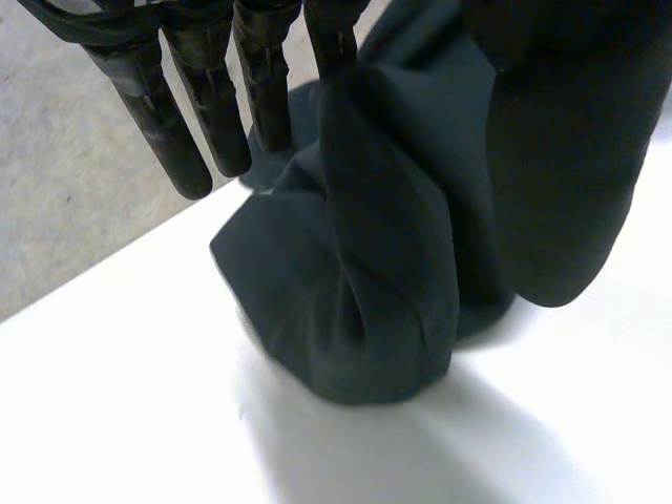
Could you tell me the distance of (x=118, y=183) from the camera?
617 millimetres

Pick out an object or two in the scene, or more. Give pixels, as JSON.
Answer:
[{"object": "shorts", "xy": [357, 295]}]

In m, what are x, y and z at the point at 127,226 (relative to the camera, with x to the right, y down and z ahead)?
(-0.326, -0.046, 0.638)

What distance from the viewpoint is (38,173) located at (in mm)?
568

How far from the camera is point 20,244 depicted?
1.895 feet

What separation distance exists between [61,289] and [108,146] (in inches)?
8.50

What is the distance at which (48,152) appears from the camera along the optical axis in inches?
22.33

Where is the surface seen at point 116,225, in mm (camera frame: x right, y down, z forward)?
(-339, -47, 630)

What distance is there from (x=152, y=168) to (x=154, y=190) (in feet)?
0.112

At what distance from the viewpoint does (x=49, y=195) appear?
0.581 m

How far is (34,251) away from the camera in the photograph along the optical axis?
0.587 meters

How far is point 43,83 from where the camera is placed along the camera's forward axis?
54.5cm

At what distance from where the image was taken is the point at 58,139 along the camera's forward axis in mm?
569

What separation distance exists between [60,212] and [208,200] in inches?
8.17

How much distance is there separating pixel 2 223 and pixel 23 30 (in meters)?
0.253
